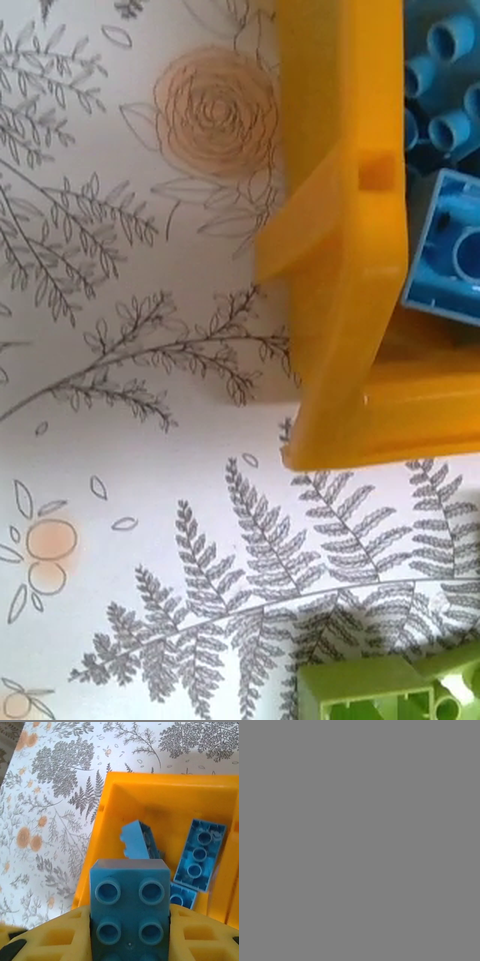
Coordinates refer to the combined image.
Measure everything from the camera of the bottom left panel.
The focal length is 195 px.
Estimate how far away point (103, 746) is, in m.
0.295
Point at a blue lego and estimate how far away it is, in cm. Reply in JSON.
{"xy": [129, 896], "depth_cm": 7.5}
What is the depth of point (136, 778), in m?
0.163
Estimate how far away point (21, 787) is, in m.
0.386
